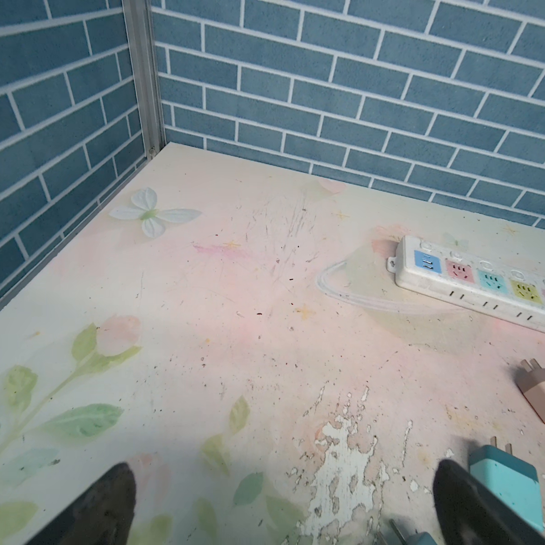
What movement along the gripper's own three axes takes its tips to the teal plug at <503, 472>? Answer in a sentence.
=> The end effector reaches the teal plug at <503, 472> with its fingertips after moving 16.9 cm to the right, 13.2 cm down and 8.7 cm forward.
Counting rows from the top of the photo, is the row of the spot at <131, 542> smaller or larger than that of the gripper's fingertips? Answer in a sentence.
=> The row number is larger for the spot at <131, 542>.
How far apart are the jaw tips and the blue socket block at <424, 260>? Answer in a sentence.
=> The blue socket block at <424, 260> lies roughly 36.1 cm from the fingertips.
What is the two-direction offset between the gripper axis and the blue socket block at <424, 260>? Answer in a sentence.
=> The alignment correction needed for the blue socket block at <424, 260> in the end effector's frame is 18.3 cm to the right and 5.6 cm down.
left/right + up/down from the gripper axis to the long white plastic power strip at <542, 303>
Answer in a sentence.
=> The in-plane displacement from the gripper axis to the long white plastic power strip at <542, 303> amounts to 31.7 cm to the right and 9.2 cm down.
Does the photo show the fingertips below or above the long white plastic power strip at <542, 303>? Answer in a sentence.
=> In the photo, the fingertips are below the long white plastic power strip at <542, 303>.
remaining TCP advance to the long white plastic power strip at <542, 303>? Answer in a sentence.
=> Measured along the approach axis, the fingertips are short of the long white plastic power strip by 26.3 cm.
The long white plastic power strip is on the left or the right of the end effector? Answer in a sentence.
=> In the photo, the long white plastic power strip is found to the right of the gripper.
